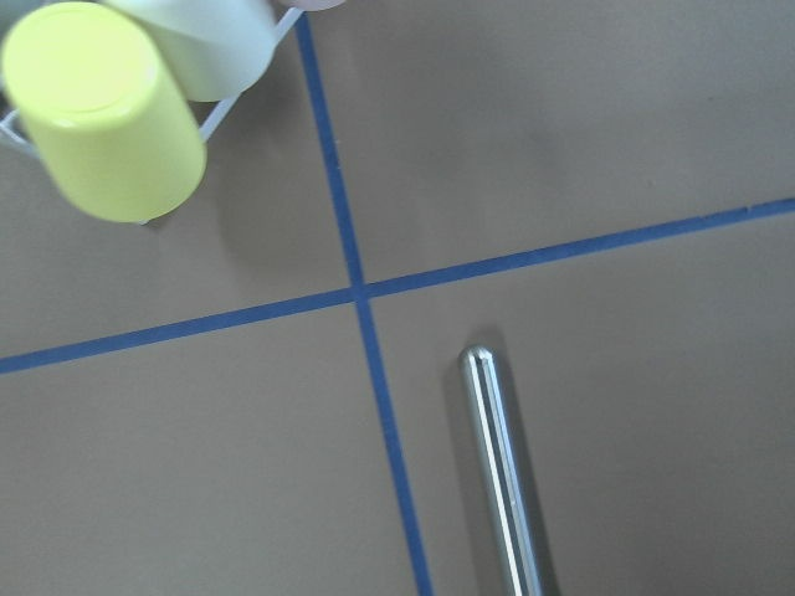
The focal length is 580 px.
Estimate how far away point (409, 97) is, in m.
0.382
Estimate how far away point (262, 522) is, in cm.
37.3
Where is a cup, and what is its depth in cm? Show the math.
Position in the image: (108, 123)
Opposite edges: (37, 146), (169, 75)
Apparent span = sqrt((169 - 37)^2 + (146 - 75)^2) = 150 px
Real span ≈ 6.5 cm
Depth = focal length * real span / apparent span = 580 * 6.5 / 150 = 25.1 cm
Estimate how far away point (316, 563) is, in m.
0.373
